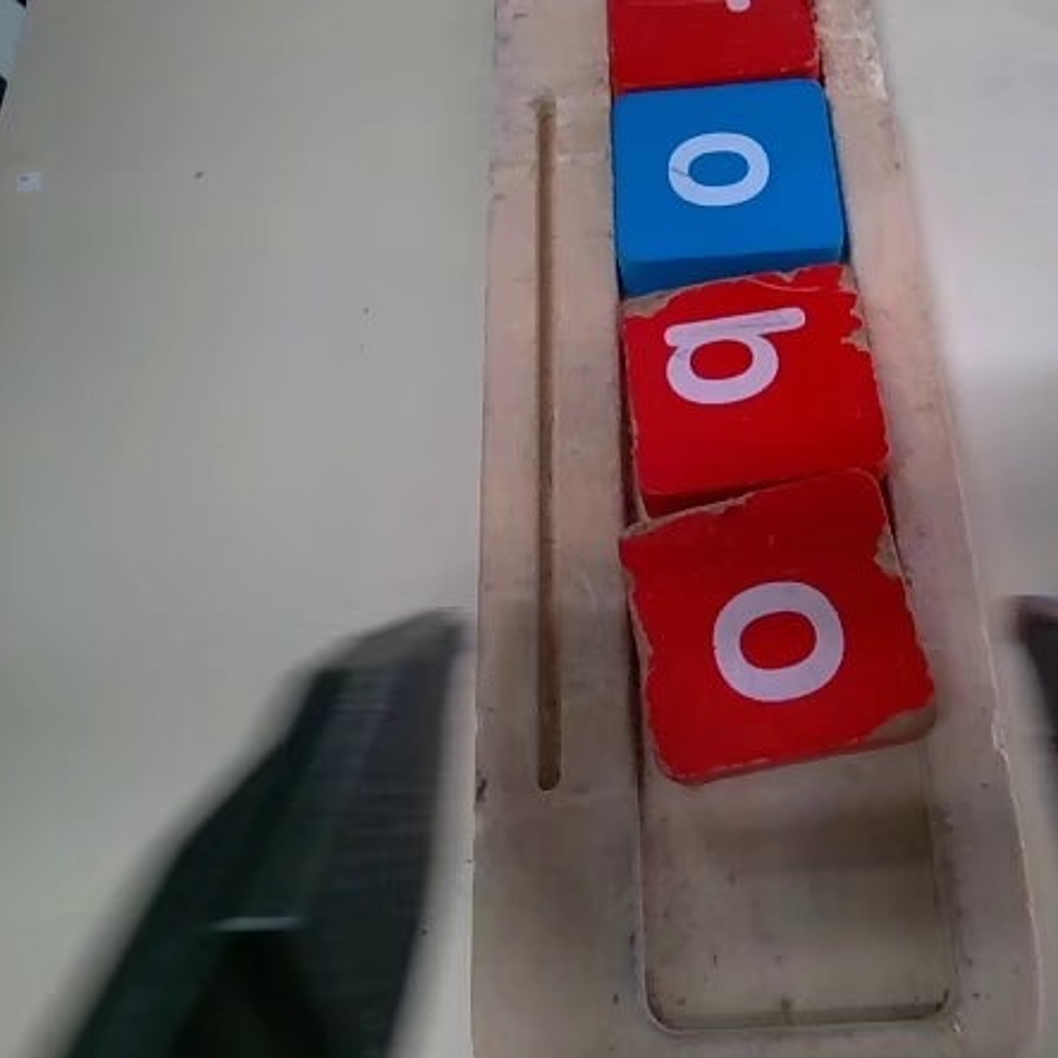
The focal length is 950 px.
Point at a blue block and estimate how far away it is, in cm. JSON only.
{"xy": [727, 189], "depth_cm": 13.4}
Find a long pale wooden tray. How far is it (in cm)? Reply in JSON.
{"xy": [813, 920], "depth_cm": 10.7}
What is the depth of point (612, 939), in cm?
10.7
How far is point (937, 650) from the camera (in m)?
0.116
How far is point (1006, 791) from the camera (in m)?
0.111
